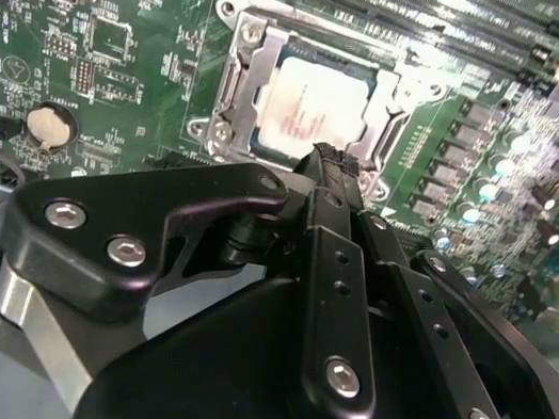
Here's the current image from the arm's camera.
Q: Pick the nearer of the spot at pixel column 19, row 216 and the spot at pixel column 361, row 37.
A: Weighing the spot at pixel column 19, row 216 against the spot at pixel column 361, row 37 for camera distance, the nearer is the spot at pixel column 19, row 216.
Q: Pick the nearer of the spot at pixel column 180, row 243 and the spot at pixel column 259, row 113.
A: Weighing the spot at pixel column 180, row 243 against the spot at pixel column 259, row 113 for camera distance, the nearer is the spot at pixel column 180, row 243.
Q: Pick the nearer of the spot at pixel column 539, row 250 and the spot at pixel column 127, row 47.
A: Weighing the spot at pixel column 539, row 250 against the spot at pixel column 127, row 47 for camera distance, the nearer is the spot at pixel column 127, row 47.
Q: How much distance separates the camera from the spot at pixel column 195, row 89? A rough figure will do.
A: The distance between the lens and the spot at pixel column 195, row 89 is 191mm.
Q: Not the pixel distance, the real one: how far is the spot at pixel column 19, row 216 from the spot at pixel column 127, row 47? A rough figure will do.
A: The estimated distance from the spot at pixel column 127, row 47 to the spot at pixel column 19, row 216 is 138mm.
